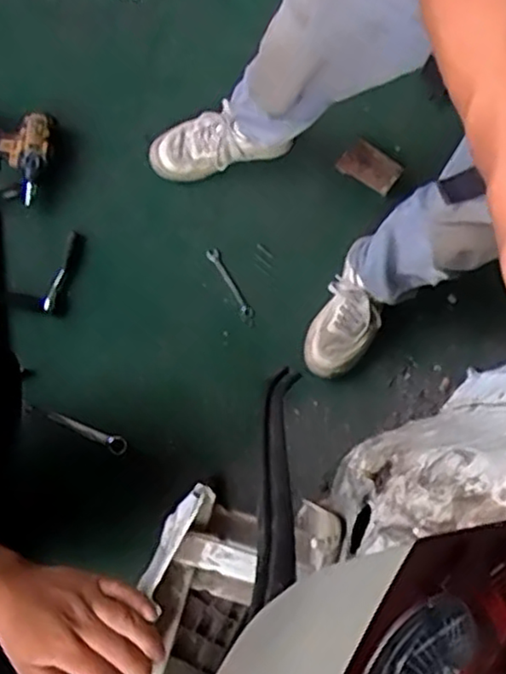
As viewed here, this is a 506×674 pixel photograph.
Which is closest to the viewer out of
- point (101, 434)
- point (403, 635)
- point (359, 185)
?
point (403, 635)

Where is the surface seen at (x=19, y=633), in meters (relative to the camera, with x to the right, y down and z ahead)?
(-0.199, 0.250, 0.583)

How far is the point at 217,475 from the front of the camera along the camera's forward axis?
1134 mm

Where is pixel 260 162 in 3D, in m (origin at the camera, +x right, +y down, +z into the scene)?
(0.013, -0.318, 1.201)

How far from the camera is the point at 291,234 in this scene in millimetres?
1224

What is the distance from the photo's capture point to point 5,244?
1.155 meters

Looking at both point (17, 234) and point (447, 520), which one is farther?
point (17, 234)

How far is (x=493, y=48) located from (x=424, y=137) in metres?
0.966

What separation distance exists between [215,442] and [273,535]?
0.624 metres

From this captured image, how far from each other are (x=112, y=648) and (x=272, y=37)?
66.2cm

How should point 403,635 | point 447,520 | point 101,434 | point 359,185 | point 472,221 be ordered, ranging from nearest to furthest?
point 403,635 → point 447,520 → point 472,221 → point 101,434 → point 359,185

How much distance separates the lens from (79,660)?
600mm

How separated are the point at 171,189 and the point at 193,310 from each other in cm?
22.6

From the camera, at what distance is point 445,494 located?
474mm

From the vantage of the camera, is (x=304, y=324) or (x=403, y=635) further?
(x=304, y=324)

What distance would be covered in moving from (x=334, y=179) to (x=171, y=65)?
398mm

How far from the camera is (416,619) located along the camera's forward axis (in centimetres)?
28.8

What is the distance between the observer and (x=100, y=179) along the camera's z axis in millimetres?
1172

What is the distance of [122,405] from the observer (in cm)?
115.7

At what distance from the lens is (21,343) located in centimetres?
114.5

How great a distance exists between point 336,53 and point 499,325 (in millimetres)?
683

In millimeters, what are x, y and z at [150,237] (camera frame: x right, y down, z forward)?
(-183, -179, 1178)

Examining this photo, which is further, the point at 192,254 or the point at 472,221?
the point at 192,254
